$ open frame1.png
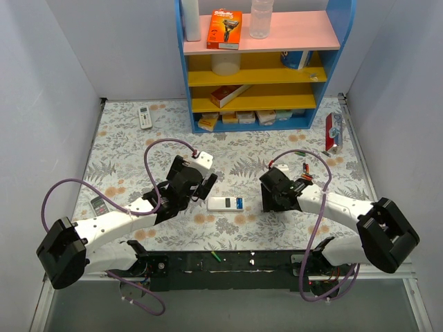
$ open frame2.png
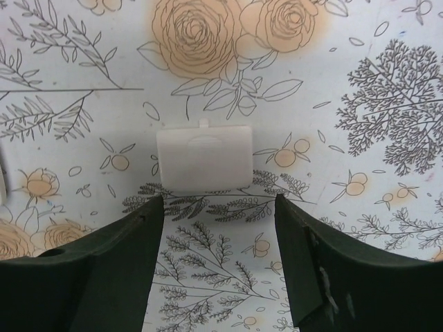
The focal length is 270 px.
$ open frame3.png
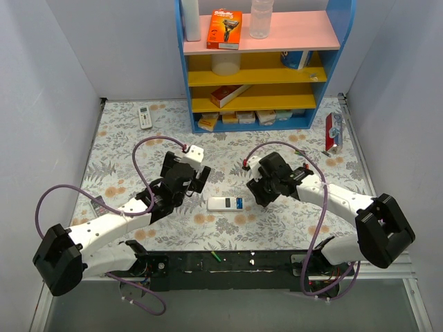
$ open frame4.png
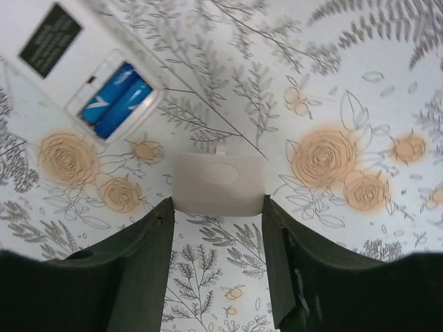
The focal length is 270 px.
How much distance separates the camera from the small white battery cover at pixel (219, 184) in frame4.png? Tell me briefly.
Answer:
Roughly 14.7 cm from the viewpoint.
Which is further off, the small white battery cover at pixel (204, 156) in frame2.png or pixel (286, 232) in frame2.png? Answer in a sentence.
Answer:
It would be the small white battery cover at pixel (204, 156) in frame2.png.
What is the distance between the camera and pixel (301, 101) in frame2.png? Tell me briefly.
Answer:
Looks like 13.7 cm.
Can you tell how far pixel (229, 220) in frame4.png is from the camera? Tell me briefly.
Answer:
Approximately 19.7 cm.
